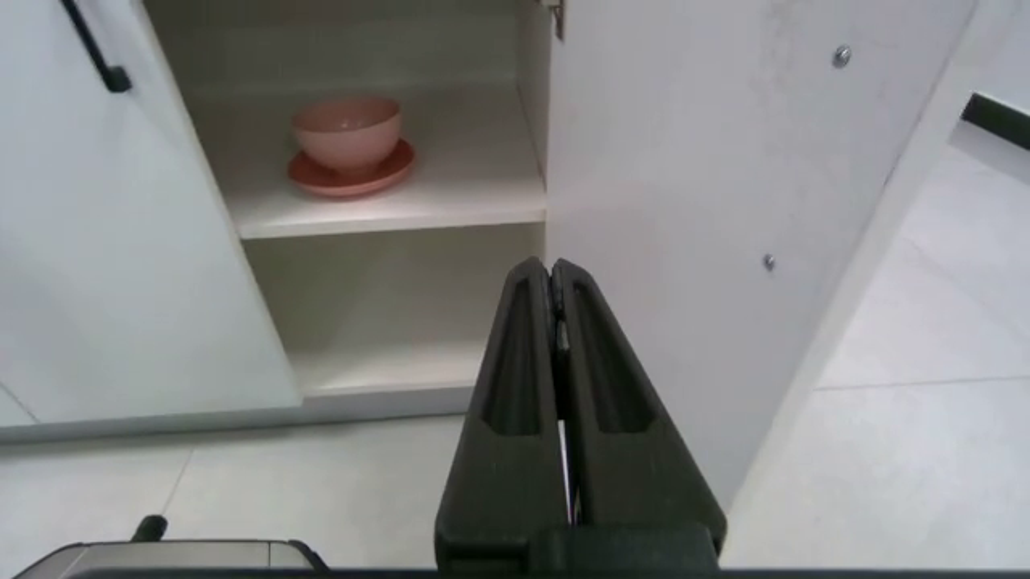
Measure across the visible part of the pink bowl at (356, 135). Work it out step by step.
Physical size ≈ 12.4 cm
Edges: (295, 135), (398, 135)
Size in pixels = 398 − 295 = 103 px
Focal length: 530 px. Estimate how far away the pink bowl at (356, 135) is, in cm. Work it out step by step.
Depth = focal length × physical size ÷ size in pixels = 530 × 12.4 ÷ 103 = 63.8 cm
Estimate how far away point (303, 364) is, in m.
0.821
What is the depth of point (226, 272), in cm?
62.1
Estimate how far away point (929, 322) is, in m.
1.026
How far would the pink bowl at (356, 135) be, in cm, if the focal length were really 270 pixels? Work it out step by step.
Depth = focal length × physical size ÷ size in pixels = 270 × 12.4 ÷ 103 = 32.5 cm
